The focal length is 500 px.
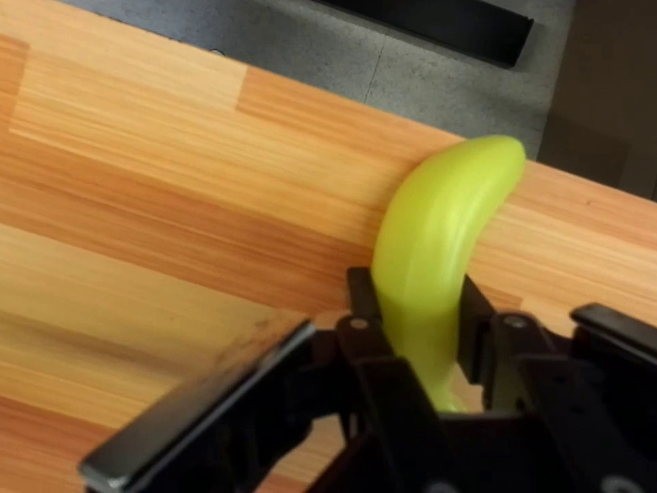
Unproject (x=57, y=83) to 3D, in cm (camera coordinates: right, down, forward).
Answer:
(-9.0, -5.4, 16.6)

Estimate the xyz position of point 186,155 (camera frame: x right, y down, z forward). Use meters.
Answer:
(-0.048, -0.031, 0.169)

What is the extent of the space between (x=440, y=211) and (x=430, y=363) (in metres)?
0.046

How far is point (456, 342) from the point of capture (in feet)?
0.509

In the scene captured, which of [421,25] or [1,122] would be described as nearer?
[1,122]

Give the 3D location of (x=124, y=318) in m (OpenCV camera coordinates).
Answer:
(-0.071, 0.025, 0.174)

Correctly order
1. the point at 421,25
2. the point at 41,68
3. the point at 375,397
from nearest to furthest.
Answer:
the point at 375,397, the point at 41,68, the point at 421,25

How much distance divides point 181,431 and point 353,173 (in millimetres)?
107

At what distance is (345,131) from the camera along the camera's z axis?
0.171 meters

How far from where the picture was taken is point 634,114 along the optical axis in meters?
0.453

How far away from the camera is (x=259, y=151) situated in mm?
170

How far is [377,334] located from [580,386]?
45 millimetres

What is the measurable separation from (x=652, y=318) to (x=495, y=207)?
77 mm

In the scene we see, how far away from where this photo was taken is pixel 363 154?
0.172 metres

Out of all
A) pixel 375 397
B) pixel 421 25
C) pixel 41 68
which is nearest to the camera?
pixel 375 397

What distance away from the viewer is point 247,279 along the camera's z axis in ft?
0.571

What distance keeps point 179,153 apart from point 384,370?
0.108 meters

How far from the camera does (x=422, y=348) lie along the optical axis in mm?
149

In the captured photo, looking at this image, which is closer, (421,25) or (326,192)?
(326,192)

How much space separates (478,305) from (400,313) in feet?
0.074

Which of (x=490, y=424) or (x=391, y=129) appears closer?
(x=490, y=424)

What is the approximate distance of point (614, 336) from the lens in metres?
0.118

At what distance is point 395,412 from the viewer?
0.088 meters
